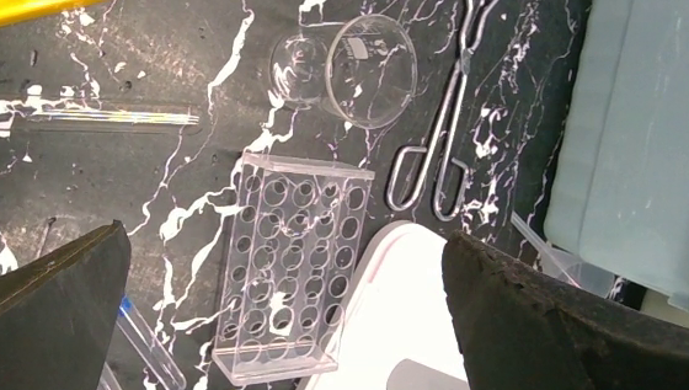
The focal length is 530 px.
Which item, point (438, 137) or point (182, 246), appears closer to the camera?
point (182, 246)

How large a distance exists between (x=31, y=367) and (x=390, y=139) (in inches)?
12.16

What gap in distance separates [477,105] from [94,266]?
353 mm

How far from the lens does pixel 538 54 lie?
450mm

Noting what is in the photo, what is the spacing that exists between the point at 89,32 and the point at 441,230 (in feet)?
0.949

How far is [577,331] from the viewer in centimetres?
8.5

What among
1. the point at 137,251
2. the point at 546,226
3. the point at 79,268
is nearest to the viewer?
the point at 79,268

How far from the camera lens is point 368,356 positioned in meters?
0.392

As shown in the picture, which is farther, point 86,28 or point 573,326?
point 86,28

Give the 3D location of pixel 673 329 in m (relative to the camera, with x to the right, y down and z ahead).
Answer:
(0.049, 0.020, 0.085)

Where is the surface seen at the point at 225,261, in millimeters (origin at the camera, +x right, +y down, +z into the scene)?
(-73, 41, 323)

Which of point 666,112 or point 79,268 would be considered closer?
point 79,268

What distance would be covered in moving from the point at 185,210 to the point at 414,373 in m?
0.229

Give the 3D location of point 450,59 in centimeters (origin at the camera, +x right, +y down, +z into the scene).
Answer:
(7.7, -9.9, 39.5)

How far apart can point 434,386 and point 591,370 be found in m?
0.384

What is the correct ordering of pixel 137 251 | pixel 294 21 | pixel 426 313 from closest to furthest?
pixel 137 251, pixel 294 21, pixel 426 313

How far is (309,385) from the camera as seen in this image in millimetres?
372

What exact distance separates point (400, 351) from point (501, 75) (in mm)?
227

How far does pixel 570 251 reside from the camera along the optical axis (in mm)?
478

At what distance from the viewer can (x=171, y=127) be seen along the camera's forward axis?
0.285 meters

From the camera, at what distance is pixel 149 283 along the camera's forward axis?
0.298 metres

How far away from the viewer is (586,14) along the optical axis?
475 millimetres

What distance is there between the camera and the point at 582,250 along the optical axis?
46.3cm
